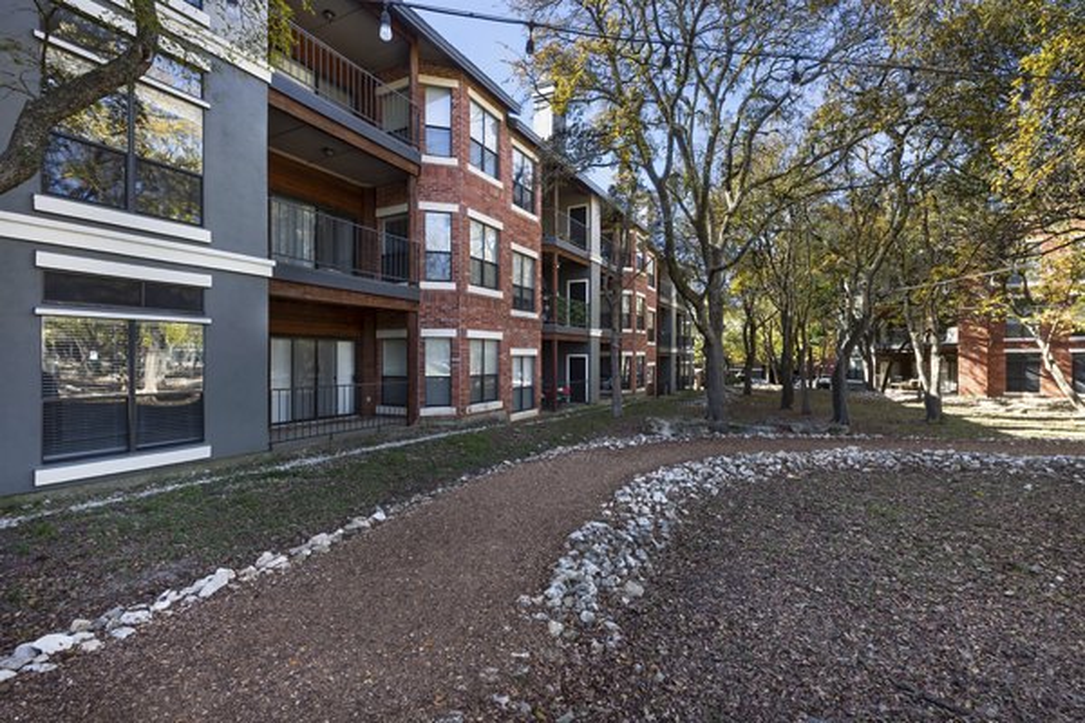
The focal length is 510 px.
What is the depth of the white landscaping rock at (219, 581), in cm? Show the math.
Opposite edges: (198, 595), (234, 571)
Physical size ≈ 36.5 cm
Size in the image = √((234 − 198)² + (595 − 571)²) = 43 px
Distance from the camera = focal length × physical size / size in the image = 510 × 36.5 / 43 = 432.9 cm
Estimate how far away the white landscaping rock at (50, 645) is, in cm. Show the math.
Opposite edges: (35, 648), (73, 637)
Physical size ≈ 26.8 cm
Size in the image = √((73 − 35)² + (648 − 637)²) = 40 px
Distance from the camera = focal length × physical size / size in the image = 510 × 26.8 / 40 = 341.7 cm
